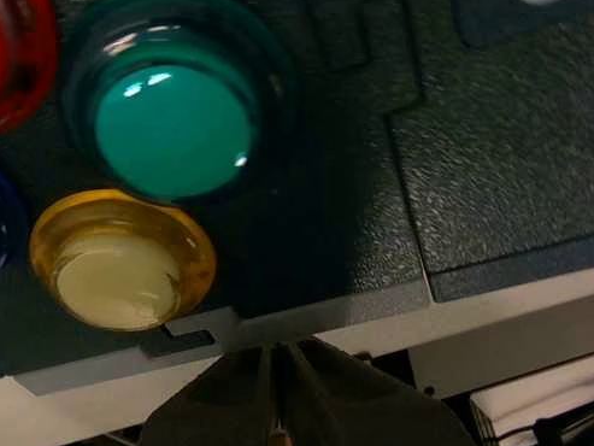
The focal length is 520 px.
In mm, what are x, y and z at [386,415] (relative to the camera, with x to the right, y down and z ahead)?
(14, 31, 84)

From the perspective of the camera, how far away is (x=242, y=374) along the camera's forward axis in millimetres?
100

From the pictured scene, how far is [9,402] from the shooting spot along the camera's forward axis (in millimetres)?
288

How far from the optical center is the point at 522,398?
50.1 centimetres

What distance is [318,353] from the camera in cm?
11.2

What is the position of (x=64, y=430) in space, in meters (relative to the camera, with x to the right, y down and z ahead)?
(-0.151, 0.136, 0.318)

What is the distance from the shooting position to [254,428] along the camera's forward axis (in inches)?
3.10

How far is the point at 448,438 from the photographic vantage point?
7.7cm

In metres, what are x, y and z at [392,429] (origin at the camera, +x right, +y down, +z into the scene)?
(0.014, 0.031, 0.080)

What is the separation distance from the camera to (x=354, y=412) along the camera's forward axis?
8.5 centimetres

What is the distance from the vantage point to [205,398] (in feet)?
0.285

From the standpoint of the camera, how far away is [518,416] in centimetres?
51.8
